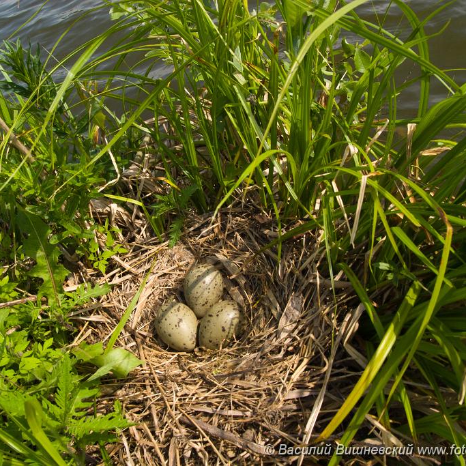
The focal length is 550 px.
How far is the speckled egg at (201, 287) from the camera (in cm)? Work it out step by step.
Edges: (201, 263), (201, 317)
Physical size ≈ 5.5 cm
Size in pixels = 317 - 263 = 54 px
Depth = focal length · physical size / size in pixels = 550 · 5.5 / 54 = 56.0 cm
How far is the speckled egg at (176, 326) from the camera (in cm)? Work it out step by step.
Edges: (177, 301), (177, 351)
Physical size ≈ 4.9 cm
Size in pixels = 351 - 301 = 50 px
Depth = focal length · physical size / size in pixels = 550 · 4.9 / 50 = 53.9 cm
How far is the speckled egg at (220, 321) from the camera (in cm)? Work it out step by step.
Edges: (236, 303), (200, 346)
Physical size ≈ 5.5 cm
Size in pixels = √((236 - 200)² + (346 - 303)²) = 56 px
Depth = focal length · physical size / size in pixels = 550 · 5.5 / 56 = 54.0 cm
